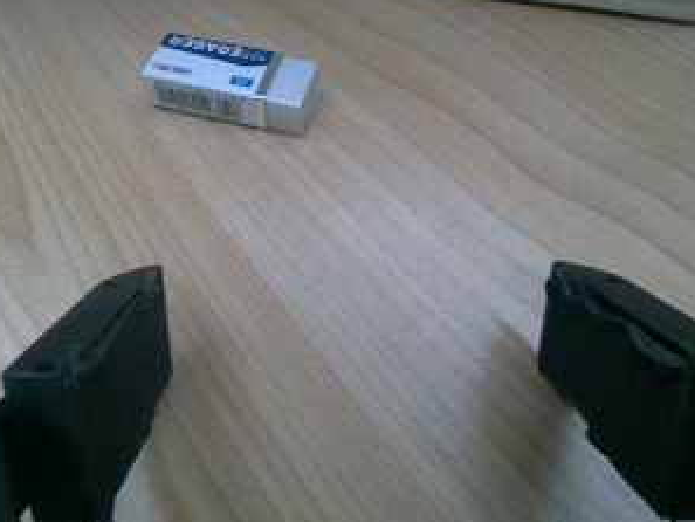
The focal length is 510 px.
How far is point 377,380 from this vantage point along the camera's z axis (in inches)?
4.05

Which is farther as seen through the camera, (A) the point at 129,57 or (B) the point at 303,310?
(A) the point at 129,57

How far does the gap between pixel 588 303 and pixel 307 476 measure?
57mm

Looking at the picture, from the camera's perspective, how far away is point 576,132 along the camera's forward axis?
13.8 cm

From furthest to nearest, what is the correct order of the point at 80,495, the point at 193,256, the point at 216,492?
the point at 193,256
the point at 216,492
the point at 80,495

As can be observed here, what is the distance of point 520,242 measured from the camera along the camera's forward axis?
0.120 metres

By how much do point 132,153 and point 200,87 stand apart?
2.4cm

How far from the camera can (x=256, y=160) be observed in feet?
0.419

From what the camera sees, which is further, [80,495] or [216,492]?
[216,492]

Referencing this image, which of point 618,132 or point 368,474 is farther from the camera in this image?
point 618,132

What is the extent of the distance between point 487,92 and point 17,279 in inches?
5.05

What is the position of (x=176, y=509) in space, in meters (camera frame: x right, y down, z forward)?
(-0.031, 0.045, 0.089)

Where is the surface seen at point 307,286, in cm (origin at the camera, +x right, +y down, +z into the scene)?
(-0.9, 0.6, 11.2)

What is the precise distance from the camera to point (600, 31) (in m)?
0.159

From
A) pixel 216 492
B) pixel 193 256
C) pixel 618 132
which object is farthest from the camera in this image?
pixel 618 132

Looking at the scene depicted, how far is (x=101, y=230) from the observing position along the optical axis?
11.5 cm

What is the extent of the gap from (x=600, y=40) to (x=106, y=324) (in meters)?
0.160

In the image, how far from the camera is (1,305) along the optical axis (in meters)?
0.105

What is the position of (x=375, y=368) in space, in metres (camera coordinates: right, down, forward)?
(0.005, 0.022, 0.104)

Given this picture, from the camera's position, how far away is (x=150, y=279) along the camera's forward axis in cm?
8.1

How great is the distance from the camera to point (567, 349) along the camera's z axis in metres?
0.083

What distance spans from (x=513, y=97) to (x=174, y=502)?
129 millimetres

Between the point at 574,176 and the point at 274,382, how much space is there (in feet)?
0.293
